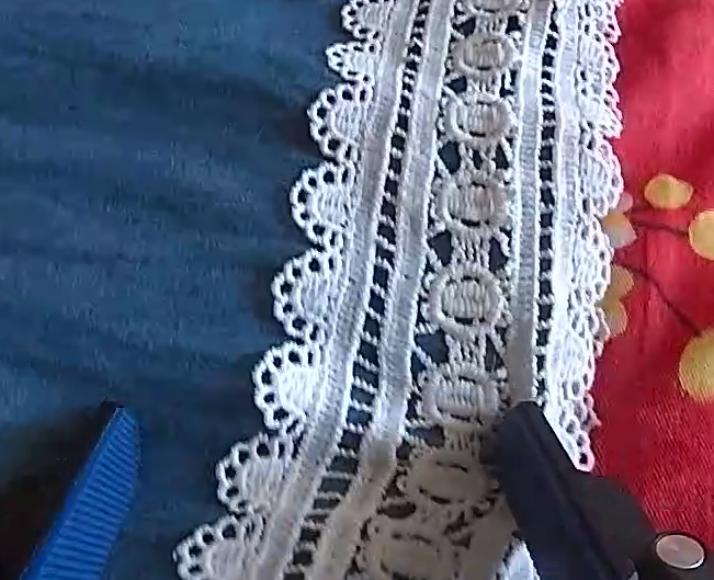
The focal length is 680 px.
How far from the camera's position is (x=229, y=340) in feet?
0.386

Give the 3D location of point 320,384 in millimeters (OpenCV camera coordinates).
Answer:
(-6, 16, 115)

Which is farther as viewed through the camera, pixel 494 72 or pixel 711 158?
pixel 711 158

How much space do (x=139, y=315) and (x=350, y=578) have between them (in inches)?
2.34

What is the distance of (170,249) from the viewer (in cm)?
12.5

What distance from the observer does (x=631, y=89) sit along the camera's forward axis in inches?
6.57

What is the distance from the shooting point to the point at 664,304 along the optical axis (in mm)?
136

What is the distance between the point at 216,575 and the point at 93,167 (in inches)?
3.32

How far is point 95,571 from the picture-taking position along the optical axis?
88 mm

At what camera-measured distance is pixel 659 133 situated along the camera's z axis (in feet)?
0.536

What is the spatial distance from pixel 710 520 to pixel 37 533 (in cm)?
11.4

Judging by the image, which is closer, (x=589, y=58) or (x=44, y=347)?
(x=44, y=347)

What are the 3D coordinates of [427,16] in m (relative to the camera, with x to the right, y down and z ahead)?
(0.017, -0.065, 0.152)

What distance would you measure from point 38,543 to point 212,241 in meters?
0.067

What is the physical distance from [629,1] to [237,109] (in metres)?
0.131

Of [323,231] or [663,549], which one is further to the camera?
[323,231]

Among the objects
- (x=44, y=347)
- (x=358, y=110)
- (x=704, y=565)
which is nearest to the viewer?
(x=704, y=565)

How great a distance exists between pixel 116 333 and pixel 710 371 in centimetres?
11.8

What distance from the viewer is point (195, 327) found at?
118 millimetres

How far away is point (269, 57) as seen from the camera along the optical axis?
145mm

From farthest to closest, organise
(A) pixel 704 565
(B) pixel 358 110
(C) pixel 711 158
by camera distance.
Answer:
(C) pixel 711 158
(B) pixel 358 110
(A) pixel 704 565

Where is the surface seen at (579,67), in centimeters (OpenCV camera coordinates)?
(5.2, -5.1, 14.5)

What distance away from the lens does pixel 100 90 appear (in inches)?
5.50
